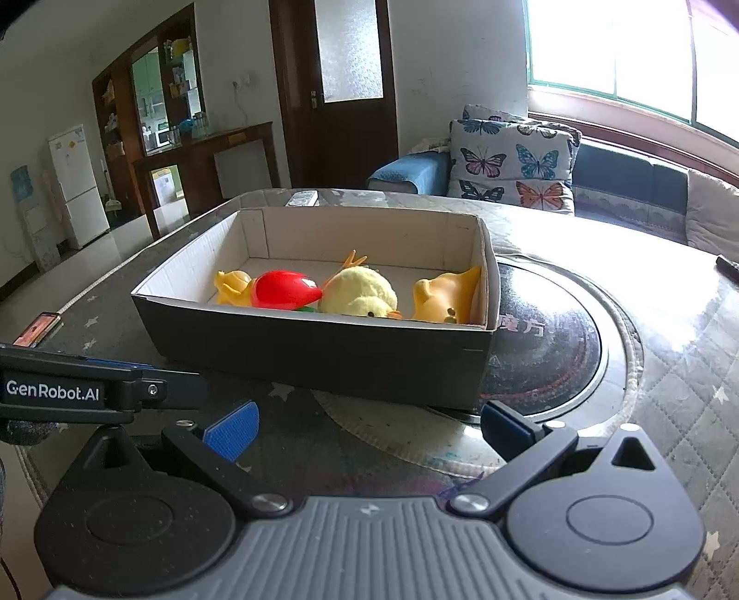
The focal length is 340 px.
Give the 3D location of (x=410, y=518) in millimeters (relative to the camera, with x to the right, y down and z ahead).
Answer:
(7, 33, 50)

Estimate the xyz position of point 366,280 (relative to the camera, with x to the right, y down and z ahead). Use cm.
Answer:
(-0.3, -2.8, 23.4)

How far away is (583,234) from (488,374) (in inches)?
13.49

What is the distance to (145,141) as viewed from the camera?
9.969 feet

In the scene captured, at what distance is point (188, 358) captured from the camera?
254 millimetres

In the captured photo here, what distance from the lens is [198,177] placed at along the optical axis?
8.077 ft

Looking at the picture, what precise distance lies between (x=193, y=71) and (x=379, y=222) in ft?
10.529

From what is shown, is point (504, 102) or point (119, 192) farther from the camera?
point (119, 192)

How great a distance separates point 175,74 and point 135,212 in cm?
168.6

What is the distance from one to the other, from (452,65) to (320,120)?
1.071m

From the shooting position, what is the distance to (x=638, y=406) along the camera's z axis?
7.29 inches

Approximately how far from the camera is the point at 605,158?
1.312 meters

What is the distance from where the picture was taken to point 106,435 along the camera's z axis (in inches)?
2.73

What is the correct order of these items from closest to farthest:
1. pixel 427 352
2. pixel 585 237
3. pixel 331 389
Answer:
pixel 427 352 → pixel 331 389 → pixel 585 237

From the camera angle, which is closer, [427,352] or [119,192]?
[427,352]

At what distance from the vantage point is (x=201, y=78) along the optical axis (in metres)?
2.049

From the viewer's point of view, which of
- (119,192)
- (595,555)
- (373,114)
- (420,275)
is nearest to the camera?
(595,555)

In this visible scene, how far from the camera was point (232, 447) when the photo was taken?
0.099m

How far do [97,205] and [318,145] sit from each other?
2.741 meters

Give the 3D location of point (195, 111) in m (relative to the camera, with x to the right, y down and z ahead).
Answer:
(-1.591, -1.900, 2.396)

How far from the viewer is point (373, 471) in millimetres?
177

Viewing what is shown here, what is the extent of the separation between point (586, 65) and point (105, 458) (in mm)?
2869

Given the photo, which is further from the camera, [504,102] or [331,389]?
[504,102]
